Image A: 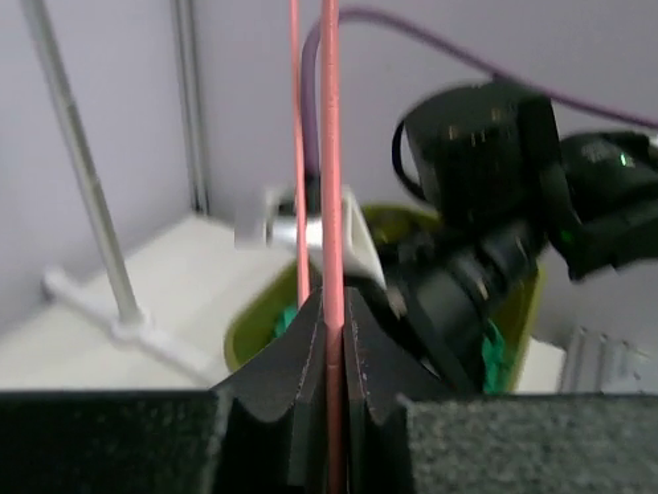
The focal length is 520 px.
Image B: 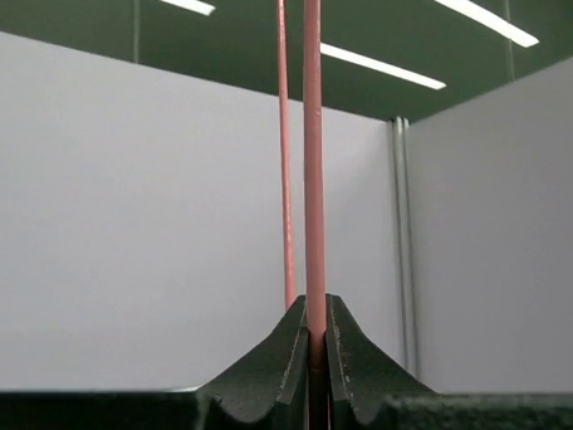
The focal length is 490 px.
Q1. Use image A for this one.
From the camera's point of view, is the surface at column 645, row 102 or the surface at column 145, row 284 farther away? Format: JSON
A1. {"value": "surface at column 145, row 284"}

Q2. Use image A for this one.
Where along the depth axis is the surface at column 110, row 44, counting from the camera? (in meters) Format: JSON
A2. {"value_m": 0.779}

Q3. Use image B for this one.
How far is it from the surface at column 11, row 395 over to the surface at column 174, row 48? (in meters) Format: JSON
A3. {"value_m": 1.192}

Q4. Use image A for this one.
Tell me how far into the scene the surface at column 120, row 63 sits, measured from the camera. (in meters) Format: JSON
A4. {"value_m": 0.807}

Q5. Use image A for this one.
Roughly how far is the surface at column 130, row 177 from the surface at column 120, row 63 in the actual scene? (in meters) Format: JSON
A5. {"value_m": 0.193}

